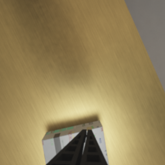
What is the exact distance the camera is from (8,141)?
25.8 centimetres

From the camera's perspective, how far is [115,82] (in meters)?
0.26

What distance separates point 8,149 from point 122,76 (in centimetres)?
26.1

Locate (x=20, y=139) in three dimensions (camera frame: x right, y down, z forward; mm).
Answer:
(-115, 108, 259)

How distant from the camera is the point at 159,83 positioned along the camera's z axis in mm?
264

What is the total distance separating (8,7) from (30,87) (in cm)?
15.5

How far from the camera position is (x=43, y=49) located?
25.4cm

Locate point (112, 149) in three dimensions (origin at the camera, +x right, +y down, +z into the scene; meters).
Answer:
(0.065, 0.141, 0.266)

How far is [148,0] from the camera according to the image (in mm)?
533

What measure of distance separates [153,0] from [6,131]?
2.250 ft

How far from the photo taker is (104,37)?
0.26 metres

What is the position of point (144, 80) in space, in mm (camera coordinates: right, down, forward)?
(135, -5, 263)

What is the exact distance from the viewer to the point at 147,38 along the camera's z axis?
2.159ft

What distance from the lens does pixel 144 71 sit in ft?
0.86

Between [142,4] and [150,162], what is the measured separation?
660 millimetres

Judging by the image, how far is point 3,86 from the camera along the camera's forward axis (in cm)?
25.4
